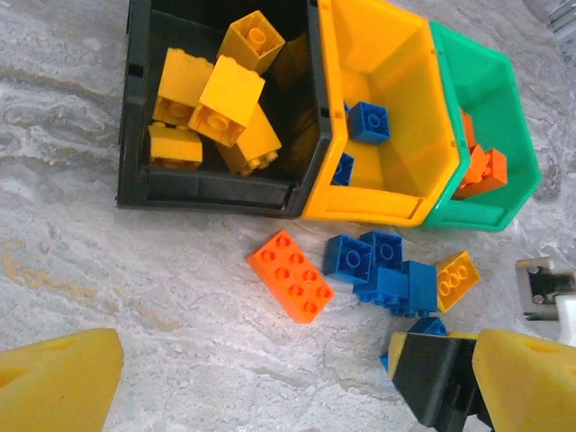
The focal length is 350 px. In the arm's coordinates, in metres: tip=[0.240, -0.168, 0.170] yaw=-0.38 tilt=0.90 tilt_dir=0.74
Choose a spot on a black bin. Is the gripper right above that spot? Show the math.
Black bin: at (207, 191)
Where the gripper would land: (179, 343)
Offset right in the image ≈ 0.001 m
Offset up in the image ≈ 0.090 m
Image right, in the arm's axes = (cos(yaw), sin(yaw)) = (cos(-0.38), sin(-0.38)) = (0.929, -0.371)
Image up, in the arm's axes = (-sin(yaw), cos(yaw)) = (0.371, 0.929)
Move = offset right * image right + offset up * image up = 0.001 * (0.929, -0.371) + 0.090 * (0.371, 0.929) = (0.034, 0.083) m
New position = tip + move = (0.240, -0.168) + (0.034, 0.083) = (0.274, -0.085) m
Distance to move = sqrt(0.034^2 + 0.083^2) = 0.090 m
Lined up (within 0.02 m)? 0.090 >= 0.02, so no
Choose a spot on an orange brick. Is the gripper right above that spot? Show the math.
Orange brick: at (290, 274)
Where the gripper would land: (179, 343)
Offset right in the image ≈ 0.066 m
Offset up in the image ≈ 0.045 m
Image right, in the arm's axes = (cos(yaw), sin(yaw)) = (cos(-0.38), sin(-0.38)) = (0.929, -0.371)
Image up, in the arm's axes = (-sin(yaw), cos(yaw)) = (0.371, 0.929)
Move = offset right * image right + offset up * image up = 0.066 * (0.929, -0.371) + 0.045 * (0.371, 0.929) = (0.078, 0.017) m
New position = tip + move = (0.240, -0.168) + (0.078, 0.017) = (0.318, -0.151) m
Distance to move = sqrt(0.078^2 + 0.017^2) = 0.080 m
Lined up (within 0.02 m)? 0.080 >= 0.02, so no
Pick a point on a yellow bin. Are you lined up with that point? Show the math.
Yellow bin: at (360, 209)
Where the gripper would land: (179, 343)
Offset right in the image ≈ 0.119 m
Offset up in the image ≈ 0.098 m
Image right, in the arm's axes = (cos(yaw), sin(yaw)) = (cos(-0.38), sin(-0.38)) = (0.929, -0.371)
Image up, in the arm's axes = (-sin(yaw), cos(yaw)) = (0.371, 0.929)
Move = offset right * image right + offset up * image up = 0.119 * (0.929, -0.371) + 0.098 * (0.371, 0.929) = (0.147, 0.047) m
New position = tip + move = (0.240, -0.168) + (0.147, 0.047) = (0.387, -0.121) m
Distance to move = sqrt(0.147^2 + 0.047^2) = 0.154 m
Lined up (within 0.02 m)? 0.154 >= 0.02, so no
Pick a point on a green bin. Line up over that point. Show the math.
Green bin: at (490, 99)
Where the gripper would land: (179, 343)
Offset right in the image ≈ 0.288 m
Offset up in the image ≈ 0.245 m
Image right, in the arm's axes = (cos(yaw), sin(yaw)) = (cos(-0.38), sin(-0.38)) = (0.929, -0.371)
Image up, in the arm's axes = (-sin(yaw), cos(yaw)) = (0.371, 0.929)
Move = offset right * image right + offset up * image up = 0.288 * (0.929, -0.371) + 0.245 * (0.371, 0.929) = (0.358, 0.121) m
New position = tip + move = (0.240, -0.168) + (0.358, 0.121) = (0.598, -0.047) m
Distance to move = sqrt(0.358^2 + 0.121^2) = 0.378 m
Lined up before moving (within 0.02 m)? 0.378 >= 0.02, so no
